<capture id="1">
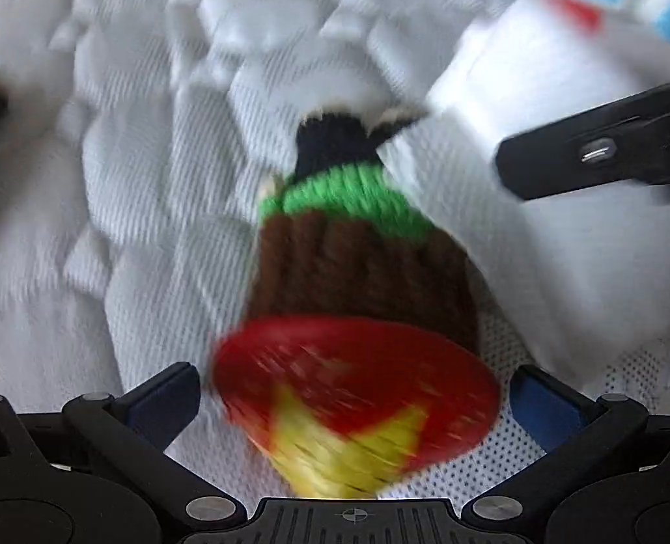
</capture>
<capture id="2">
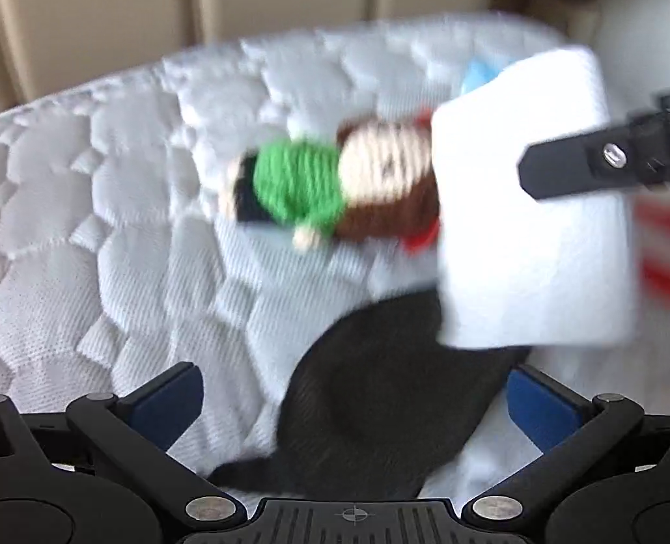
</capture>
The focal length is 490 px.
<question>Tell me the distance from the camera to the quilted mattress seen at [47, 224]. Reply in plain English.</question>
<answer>The distance between the lens and the quilted mattress seen at [47, 224] is 25.7 cm.</answer>
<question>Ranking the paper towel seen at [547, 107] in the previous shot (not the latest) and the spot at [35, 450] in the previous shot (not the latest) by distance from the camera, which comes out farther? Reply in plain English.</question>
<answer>In terms of distance to the camera, between the paper towel seen at [547, 107] in the previous shot (not the latest) and the spot at [35, 450] in the previous shot (not the latest) the larger belongs to the paper towel seen at [547, 107] in the previous shot (not the latest).</answer>
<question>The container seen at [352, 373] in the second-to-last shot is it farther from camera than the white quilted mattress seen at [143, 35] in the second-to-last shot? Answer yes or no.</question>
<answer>No.</answer>
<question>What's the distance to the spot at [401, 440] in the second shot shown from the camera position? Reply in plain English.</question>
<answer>The estimated depth of the spot at [401, 440] in the second shot shown from the camera is 19.9 cm.</answer>
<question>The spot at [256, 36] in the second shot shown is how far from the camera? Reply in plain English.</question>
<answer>From the lens, the spot at [256, 36] in the second shot shown is about 41.8 cm away.</answer>
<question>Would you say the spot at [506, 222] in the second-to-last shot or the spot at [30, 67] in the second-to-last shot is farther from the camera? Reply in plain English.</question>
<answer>Comparing the spot at [30, 67] in the second-to-last shot and the spot at [506, 222] in the second-to-last shot, the more distant object is the spot at [30, 67] in the second-to-last shot.</answer>
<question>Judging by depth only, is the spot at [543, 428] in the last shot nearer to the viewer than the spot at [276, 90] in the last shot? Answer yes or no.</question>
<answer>Yes.</answer>
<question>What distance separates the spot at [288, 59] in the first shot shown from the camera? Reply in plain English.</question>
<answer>The photo places the spot at [288, 59] in the first shot shown at a depth of 19.6 cm.</answer>
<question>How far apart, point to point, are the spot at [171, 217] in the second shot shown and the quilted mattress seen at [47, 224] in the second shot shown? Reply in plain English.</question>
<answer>The Euclidean distance from the spot at [171, 217] in the second shot shown to the quilted mattress seen at [47, 224] in the second shot shown measures 8.1 cm.</answer>
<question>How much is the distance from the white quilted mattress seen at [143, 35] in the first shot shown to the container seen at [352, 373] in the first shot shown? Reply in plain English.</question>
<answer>The distance separating the white quilted mattress seen at [143, 35] in the first shot shown and the container seen at [352, 373] in the first shot shown is roughly 19.5 cm.</answer>
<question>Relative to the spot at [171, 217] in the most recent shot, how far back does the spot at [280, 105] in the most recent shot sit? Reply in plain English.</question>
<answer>The extra depth of the spot at [280, 105] in the most recent shot over the spot at [171, 217] in the most recent shot is 7.0 cm.</answer>
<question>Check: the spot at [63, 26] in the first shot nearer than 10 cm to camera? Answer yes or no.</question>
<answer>No.</answer>
